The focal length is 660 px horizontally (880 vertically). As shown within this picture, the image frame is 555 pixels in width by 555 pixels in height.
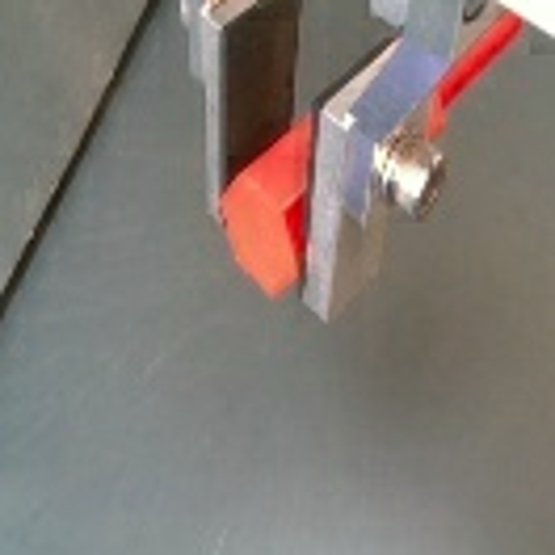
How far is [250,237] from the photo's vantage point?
0.15 m

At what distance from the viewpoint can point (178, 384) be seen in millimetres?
270

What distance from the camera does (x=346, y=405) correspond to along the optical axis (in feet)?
0.81

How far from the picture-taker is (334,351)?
10.18 inches

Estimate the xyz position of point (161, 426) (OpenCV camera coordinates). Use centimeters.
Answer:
(-4.7, 4.6, 26.5)

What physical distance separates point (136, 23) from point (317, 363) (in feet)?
0.59

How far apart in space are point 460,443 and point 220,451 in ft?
0.29

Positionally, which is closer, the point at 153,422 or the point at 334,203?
the point at 334,203

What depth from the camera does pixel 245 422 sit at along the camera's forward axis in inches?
10.08

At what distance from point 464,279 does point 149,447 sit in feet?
0.44

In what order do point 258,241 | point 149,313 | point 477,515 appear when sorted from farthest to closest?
point 149,313 → point 477,515 → point 258,241

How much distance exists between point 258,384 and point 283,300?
29mm

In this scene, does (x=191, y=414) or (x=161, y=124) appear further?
(x=161, y=124)

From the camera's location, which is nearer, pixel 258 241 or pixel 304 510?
pixel 258 241

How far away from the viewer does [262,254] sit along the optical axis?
0.15 metres

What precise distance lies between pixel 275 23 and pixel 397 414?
0.435ft

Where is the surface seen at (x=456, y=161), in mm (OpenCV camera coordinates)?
(73, -35, 278)

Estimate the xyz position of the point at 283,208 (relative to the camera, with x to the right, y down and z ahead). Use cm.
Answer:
(0.1, -1.1, 14.0)

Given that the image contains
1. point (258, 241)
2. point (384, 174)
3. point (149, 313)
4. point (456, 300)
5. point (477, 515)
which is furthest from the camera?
point (149, 313)

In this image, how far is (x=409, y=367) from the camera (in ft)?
0.81

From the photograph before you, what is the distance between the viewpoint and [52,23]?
1.078 feet

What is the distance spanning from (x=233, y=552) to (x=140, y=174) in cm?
14.9

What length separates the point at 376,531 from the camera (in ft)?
0.75
